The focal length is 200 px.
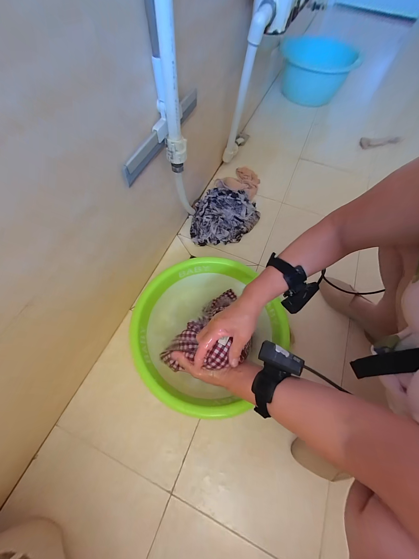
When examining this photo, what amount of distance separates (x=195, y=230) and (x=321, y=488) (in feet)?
2.338

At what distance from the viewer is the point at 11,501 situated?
0.400 metres

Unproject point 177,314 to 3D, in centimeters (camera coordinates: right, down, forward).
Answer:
(-9.1, 10.0, 56.4)

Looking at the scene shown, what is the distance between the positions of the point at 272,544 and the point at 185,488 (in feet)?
0.638

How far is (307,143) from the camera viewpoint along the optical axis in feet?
4.520

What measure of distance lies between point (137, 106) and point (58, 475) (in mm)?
782

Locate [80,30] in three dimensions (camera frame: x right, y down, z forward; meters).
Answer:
(-0.168, -0.326, 0.261)

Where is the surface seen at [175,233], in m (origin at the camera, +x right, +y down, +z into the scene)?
(-0.111, -0.152, 0.657)

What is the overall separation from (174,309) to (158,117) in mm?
439

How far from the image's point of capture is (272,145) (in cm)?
124.4

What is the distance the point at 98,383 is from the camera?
499 millimetres

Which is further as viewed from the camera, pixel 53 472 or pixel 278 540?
pixel 53 472

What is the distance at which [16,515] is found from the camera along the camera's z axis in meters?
0.392

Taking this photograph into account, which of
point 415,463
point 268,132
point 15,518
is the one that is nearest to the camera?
point 415,463

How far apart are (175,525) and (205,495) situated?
0.072m

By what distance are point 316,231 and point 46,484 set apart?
29.77 inches

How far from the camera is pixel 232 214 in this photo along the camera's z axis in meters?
0.695

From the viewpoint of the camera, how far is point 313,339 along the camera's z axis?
1.788ft

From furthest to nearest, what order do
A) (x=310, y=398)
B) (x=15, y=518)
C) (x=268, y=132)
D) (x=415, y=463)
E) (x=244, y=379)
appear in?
(x=268, y=132)
(x=15, y=518)
(x=244, y=379)
(x=310, y=398)
(x=415, y=463)

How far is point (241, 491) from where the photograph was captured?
42.3 cm

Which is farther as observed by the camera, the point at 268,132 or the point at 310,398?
the point at 268,132

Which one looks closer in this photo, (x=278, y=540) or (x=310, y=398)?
(x=310, y=398)

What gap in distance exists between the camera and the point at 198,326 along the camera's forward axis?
435mm
